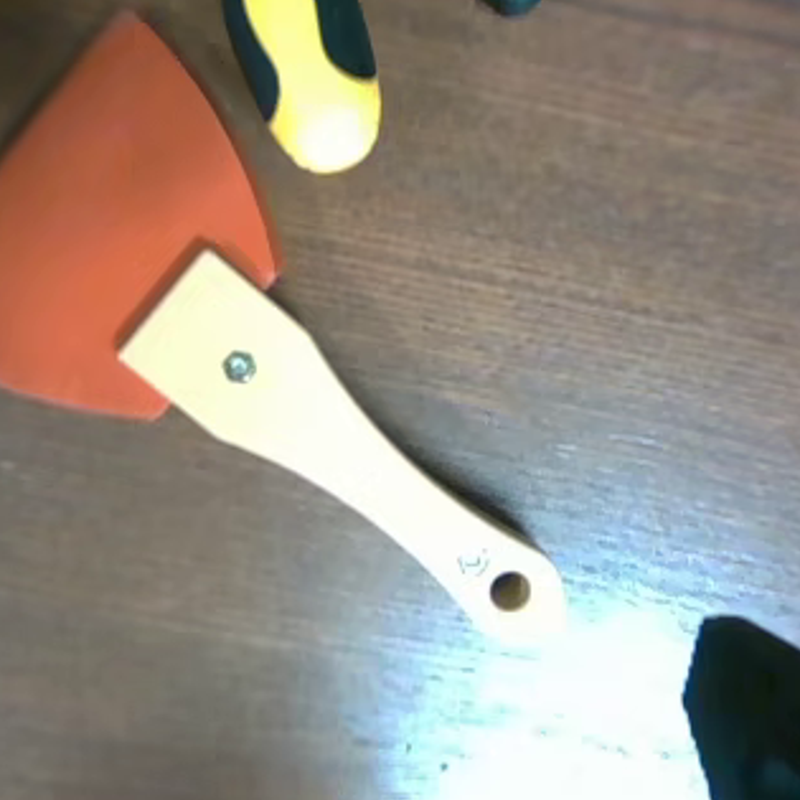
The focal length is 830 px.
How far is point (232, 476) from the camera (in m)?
0.22
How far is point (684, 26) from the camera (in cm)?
20.9
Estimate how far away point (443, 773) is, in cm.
22.8
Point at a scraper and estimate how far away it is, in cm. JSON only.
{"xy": [80, 293], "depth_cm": 20.0}
